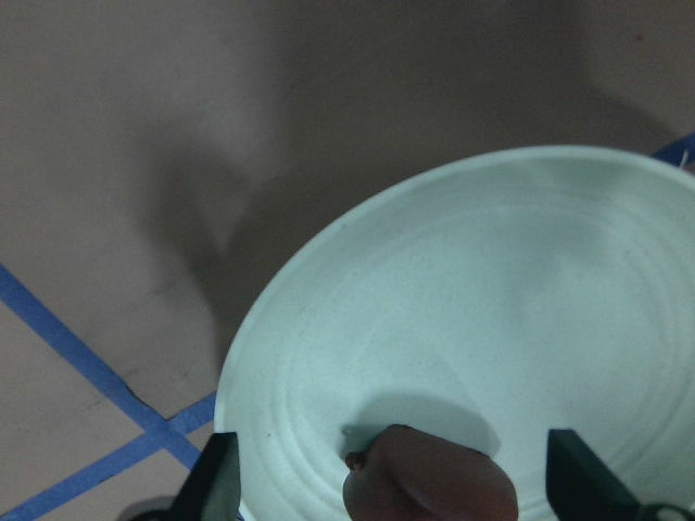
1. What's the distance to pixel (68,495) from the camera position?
around 20 centimetres
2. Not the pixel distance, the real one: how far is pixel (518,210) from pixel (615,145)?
around 4 centimetres
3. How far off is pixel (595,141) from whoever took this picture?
around 16 centimetres
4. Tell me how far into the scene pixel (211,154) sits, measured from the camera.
around 15 centimetres
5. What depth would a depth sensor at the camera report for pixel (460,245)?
around 17 centimetres
